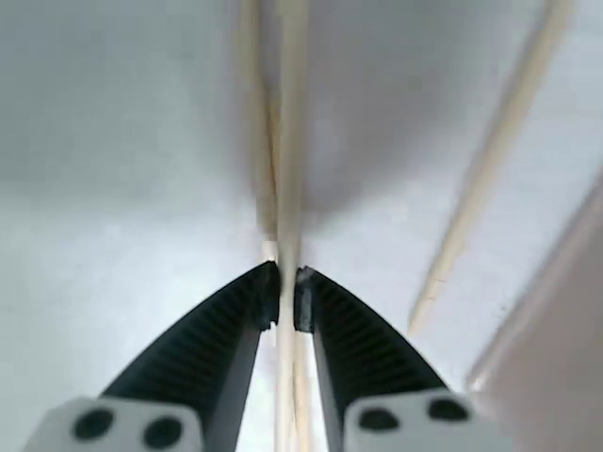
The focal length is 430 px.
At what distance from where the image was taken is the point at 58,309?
0.147m

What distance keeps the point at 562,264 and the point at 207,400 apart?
0.129 metres

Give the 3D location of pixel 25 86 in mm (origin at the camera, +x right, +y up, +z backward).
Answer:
(-75, 37, -118)

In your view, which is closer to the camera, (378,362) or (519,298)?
(378,362)

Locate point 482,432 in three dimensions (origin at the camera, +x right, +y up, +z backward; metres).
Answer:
(0.032, -0.036, -0.073)

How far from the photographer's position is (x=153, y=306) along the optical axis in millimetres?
149

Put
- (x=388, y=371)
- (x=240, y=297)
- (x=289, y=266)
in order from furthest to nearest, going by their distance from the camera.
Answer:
(x=289, y=266)
(x=240, y=297)
(x=388, y=371)

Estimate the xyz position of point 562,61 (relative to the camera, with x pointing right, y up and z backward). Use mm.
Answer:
(78, 46, -125)

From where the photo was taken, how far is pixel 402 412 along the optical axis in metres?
0.077

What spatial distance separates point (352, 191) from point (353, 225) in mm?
12

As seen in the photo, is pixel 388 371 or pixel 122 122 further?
pixel 122 122

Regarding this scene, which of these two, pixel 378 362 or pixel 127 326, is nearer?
pixel 378 362

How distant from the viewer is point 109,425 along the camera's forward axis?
7.3 centimetres

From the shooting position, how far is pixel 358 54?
121 millimetres

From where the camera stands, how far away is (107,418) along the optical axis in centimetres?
7.4

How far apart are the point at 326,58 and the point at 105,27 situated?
6.0 centimetres

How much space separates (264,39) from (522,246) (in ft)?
0.360

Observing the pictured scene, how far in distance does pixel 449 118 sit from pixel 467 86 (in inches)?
0.40

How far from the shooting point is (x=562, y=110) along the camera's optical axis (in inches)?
5.17

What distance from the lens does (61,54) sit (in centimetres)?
11.6

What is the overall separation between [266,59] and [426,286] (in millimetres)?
94

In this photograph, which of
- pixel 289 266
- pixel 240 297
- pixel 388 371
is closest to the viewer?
pixel 388 371

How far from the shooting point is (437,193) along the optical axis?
13.9 centimetres
